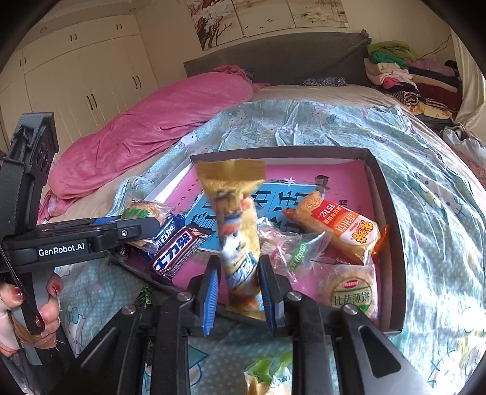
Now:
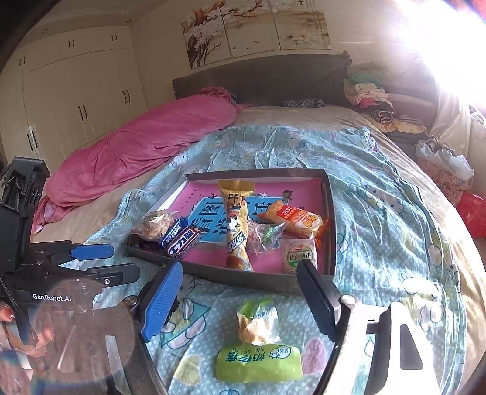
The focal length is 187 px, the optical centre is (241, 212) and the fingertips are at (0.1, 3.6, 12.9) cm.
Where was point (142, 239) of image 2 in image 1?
[128, 244]
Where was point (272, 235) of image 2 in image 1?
[304, 255]
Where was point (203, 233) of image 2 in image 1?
[205, 237]
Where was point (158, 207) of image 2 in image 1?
[153, 197]
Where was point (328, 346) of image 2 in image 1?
out of view
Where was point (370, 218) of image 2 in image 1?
[430, 221]
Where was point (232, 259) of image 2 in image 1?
[238, 298]
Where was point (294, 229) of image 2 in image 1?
[339, 244]
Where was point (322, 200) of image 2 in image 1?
[370, 192]
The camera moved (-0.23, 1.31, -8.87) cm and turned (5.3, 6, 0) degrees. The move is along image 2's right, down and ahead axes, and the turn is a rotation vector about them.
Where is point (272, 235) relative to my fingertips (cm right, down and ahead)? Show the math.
Match in image 1: (304, 255)
Lens distortion: small
Corrected for the turn = (304, 255) rotated by (-5.3, -6, 0) degrees = (284, 272)
Disparity in y = 272 - 235 = 37 px
Pixels from centre = 272 - 212 = 60 px
Depth = (focal length * move down - pixels from centre * move ahead) / disparity = (187 * 1.31 - 60 * (-8.87)) / 37 = (244.97 - (-532.2)) / 37 = 777.17 / 37 = 21.0 cm
Right of the camera = (x - centre x) * depth / focal length = (272 - 241) * 21.0 / 187 = 3.5 cm
Down from the camera = (y - centre y) * depth / focal length = (235 - 212) * 21.0 / 187 = 2.6 cm
From the fingertips = (right, down, depth) - fingertips = (3.5, 2.6, 21.0) - (0.1, 3.6, 12.9) = (3.4, -1.0, 8.1) cm
Is that point where the fingertips would close? no
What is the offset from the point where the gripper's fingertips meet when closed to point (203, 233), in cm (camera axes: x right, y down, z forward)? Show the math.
Match in image 1: (205, 237)
Lens distortion: small
Corrected for the turn = (205, 237) rotated by (-5.3, -6, 0) degrees = (183, 256)
Disparity in y = 256 - 233 = 23 px
Pixels from centre = 256 - 212 = 44 px
Depth = (focal length * move down - pixels from centre * move ahead) / disparity = (187 * 1.31 - 44 * (-8.87)) / 23 = (244.97 - (-390.28)) / 23 = 635.25 / 23 = 27.6 cm
Right of the camera = (x - centre x) * depth / focal length = (203 - 241) * 27.6 / 187 = -5.6 cm
Down from the camera = (y - centre y) * depth / focal length = (233 - 212) * 27.6 / 187 = 3.1 cm
From the fingertips = (right, down, depth) - fingertips = (-5.6, 3.1, 27.6) - (0.1, 3.6, 12.9) = (-5.7, -0.5, 14.7) cm
Is that point where the fingertips would close? no
